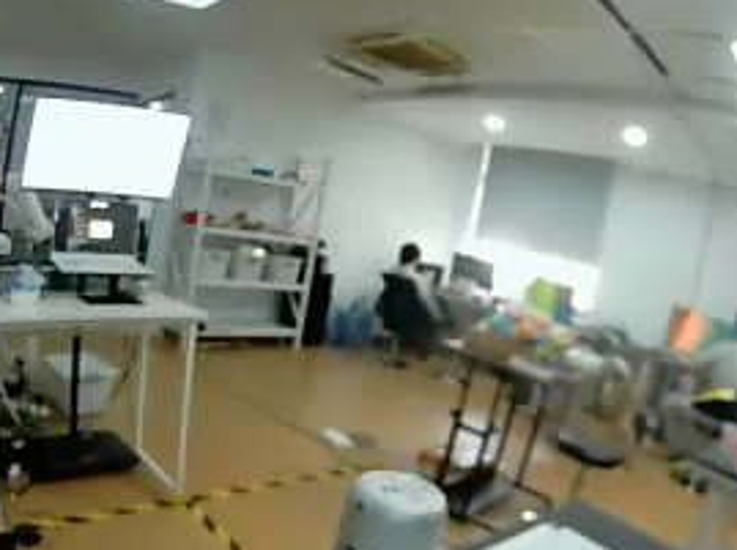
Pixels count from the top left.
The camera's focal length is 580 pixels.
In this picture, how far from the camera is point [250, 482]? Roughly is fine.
about 2.3 meters
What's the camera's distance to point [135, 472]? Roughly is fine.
about 2.2 meters
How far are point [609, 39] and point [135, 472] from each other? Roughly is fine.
about 3.5 meters
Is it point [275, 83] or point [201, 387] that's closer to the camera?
point [201, 387]
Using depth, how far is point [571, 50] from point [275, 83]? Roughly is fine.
about 2.7 meters
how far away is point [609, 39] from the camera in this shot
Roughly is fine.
about 3.1 meters
